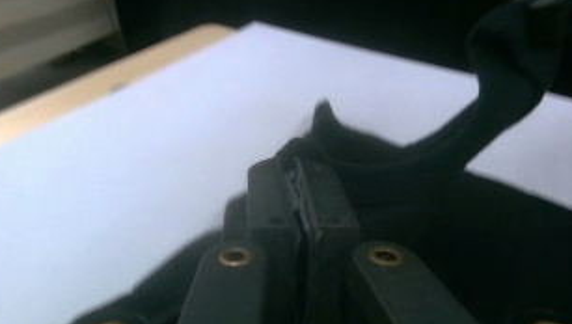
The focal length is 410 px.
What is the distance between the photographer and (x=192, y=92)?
1.535ft

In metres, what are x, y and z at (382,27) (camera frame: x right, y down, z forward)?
(0.270, -0.382, 1.176)

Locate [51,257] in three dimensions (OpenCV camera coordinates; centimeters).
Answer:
(-16.6, 6.8, 27.0)

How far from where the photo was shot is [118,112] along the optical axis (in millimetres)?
424

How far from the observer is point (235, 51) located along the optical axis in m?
0.561

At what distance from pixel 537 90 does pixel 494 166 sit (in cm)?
16.6

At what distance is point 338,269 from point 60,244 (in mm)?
270

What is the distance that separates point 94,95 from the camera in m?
0.494

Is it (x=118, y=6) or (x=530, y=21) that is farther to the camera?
(x=118, y=6)

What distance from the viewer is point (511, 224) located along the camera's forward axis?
31.9 cm

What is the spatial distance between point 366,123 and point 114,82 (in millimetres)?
332

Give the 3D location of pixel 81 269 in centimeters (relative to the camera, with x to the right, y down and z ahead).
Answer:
(-14.1, 7.4, 26.5)

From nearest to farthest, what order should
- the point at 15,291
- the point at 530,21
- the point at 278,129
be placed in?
1. the point at 530,21
2. the point at 15,291
3. the point at 278,129

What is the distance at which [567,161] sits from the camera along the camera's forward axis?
1.292 feet

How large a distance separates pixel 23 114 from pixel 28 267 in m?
0.266

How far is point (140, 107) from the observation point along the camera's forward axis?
436 mm

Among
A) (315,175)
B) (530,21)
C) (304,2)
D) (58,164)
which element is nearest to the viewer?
(315,175)

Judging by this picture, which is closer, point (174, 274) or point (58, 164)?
point (174, 274)

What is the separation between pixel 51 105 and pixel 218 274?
502 millimetres

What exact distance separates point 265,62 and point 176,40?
0.634 ft

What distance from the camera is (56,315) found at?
237mm

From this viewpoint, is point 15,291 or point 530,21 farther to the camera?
point 15,291

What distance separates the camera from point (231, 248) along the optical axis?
0.237ft
